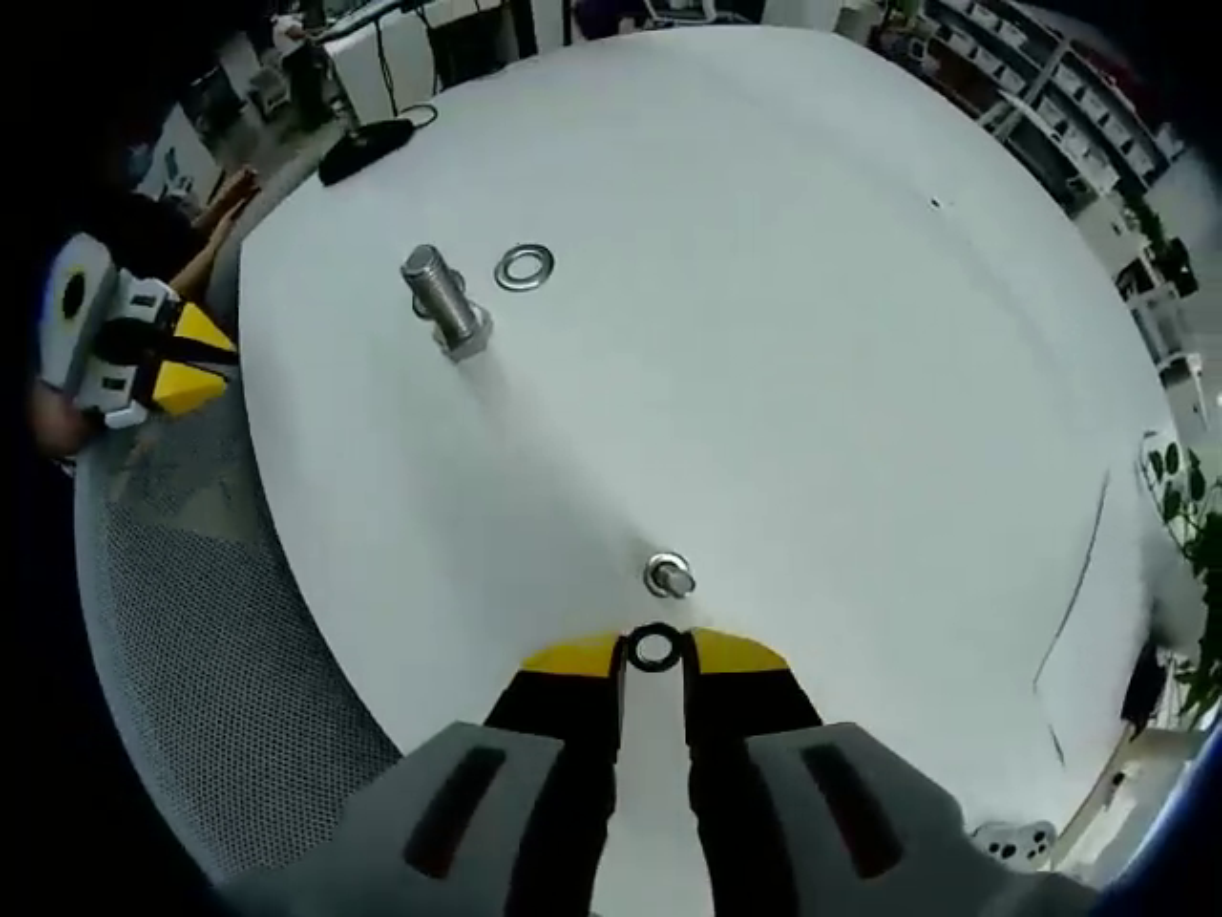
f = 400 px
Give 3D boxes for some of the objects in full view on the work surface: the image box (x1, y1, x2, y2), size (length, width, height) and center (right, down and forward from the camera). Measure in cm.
silver metal bolt: [401, 245, 491, 361], [2.6, 2.4, 6.8], [-8.0, -7.2, 17.7] cm

